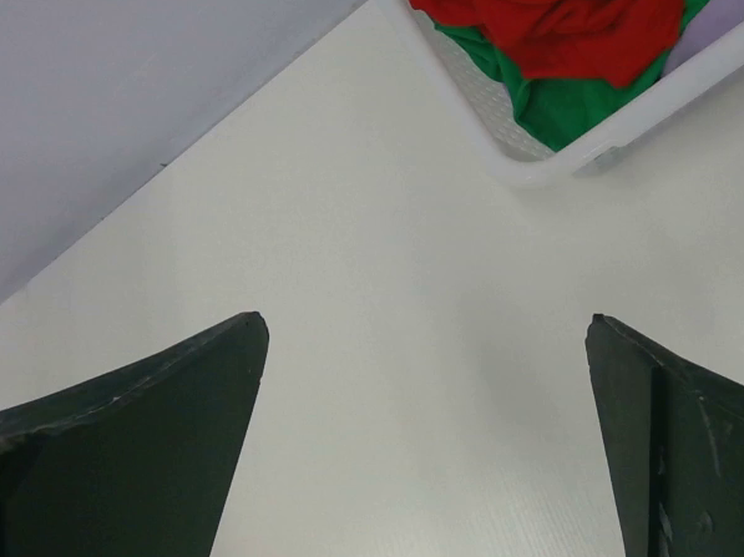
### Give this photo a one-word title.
Laundry

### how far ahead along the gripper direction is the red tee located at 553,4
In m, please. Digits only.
0.204

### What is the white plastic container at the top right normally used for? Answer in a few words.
Holding and storing things

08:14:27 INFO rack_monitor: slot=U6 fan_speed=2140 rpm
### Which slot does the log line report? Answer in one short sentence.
The log line reports slot U6.

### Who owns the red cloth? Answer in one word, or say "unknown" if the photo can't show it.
Unknown

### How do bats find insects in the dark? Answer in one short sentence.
Many bats find insects by making high-pitched sounds and listening for the echoes.

